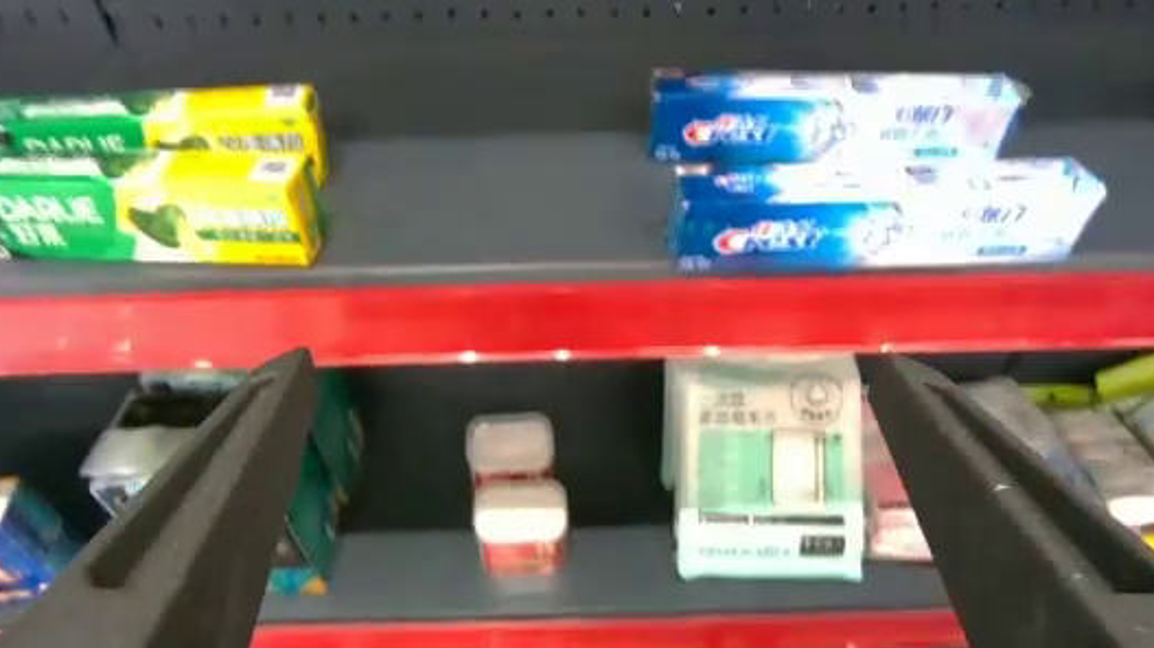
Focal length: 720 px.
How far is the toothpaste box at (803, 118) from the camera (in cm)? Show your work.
Real size: about 19.2 cm
Opposite edges: (654, 116), (1013, 121)
Apparent size = sqrt((1013 - 654)^2 + (121 - 116)^2) = 359 px
Distance from the camera = focal length * real size / apparent size = 720 * 19.2 / 359 = 38.5 cm
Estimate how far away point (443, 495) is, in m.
0.72
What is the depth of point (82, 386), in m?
0.76
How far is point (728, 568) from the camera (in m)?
0.65
